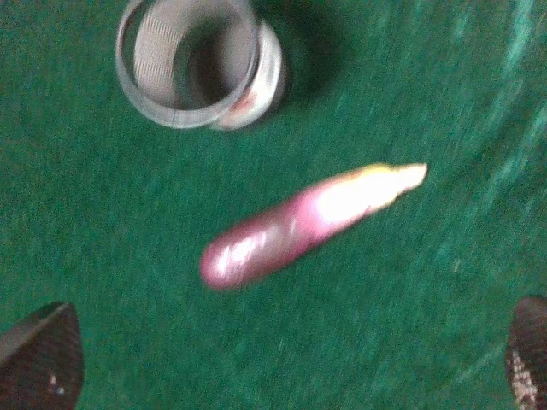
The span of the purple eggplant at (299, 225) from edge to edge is 4cm.
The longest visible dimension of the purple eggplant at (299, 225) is 17cm.
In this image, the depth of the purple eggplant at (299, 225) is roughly 35cm.
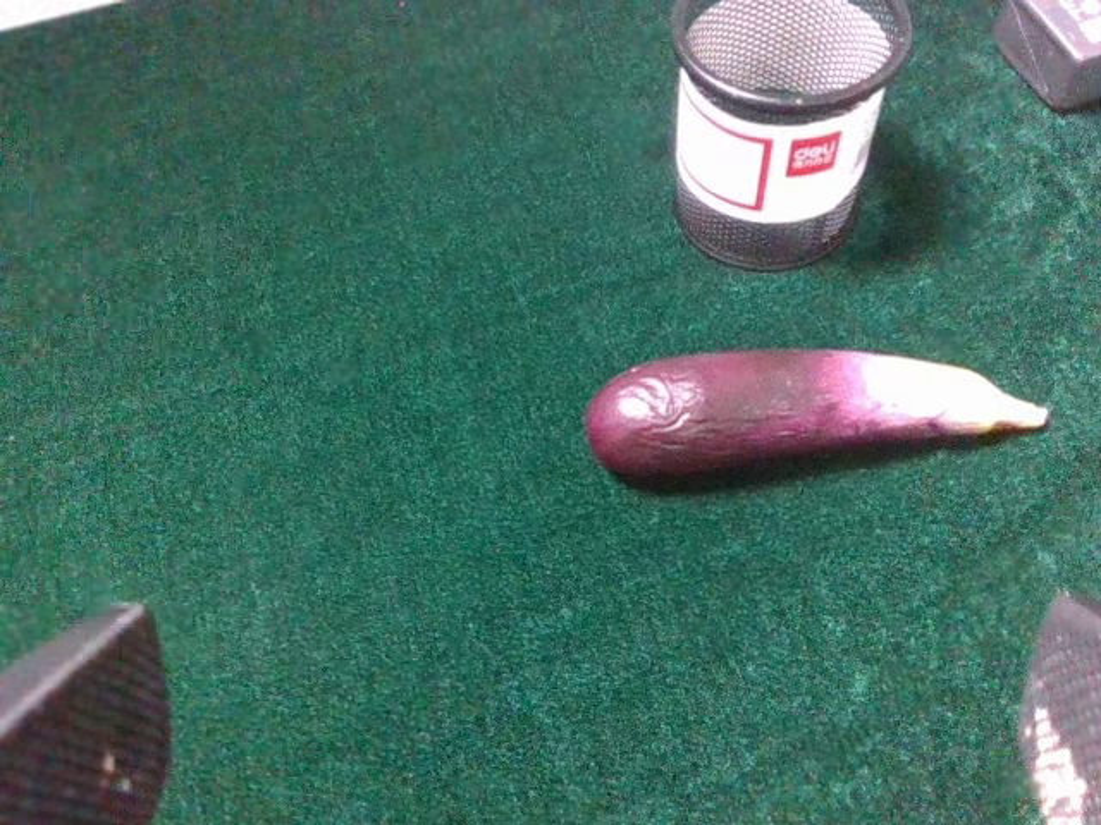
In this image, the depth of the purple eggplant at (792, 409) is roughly 38cm.
